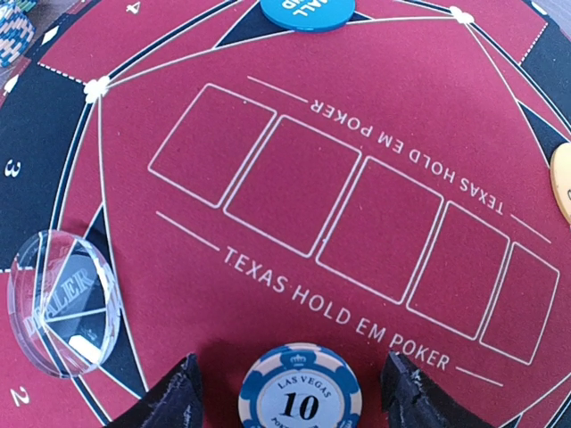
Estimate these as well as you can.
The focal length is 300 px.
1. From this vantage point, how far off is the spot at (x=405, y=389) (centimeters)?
The depth is 7.4 centimeters.
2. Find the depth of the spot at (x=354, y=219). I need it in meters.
Roughly 0.107 meters from the viewpoint.
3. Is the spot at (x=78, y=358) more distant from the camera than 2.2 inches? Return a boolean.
True
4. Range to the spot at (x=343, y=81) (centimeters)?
I'd estimate 12.1 centimeters.
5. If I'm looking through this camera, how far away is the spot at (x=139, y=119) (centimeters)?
Approximately 11.7 centimeters.
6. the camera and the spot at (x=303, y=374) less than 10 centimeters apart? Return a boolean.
True
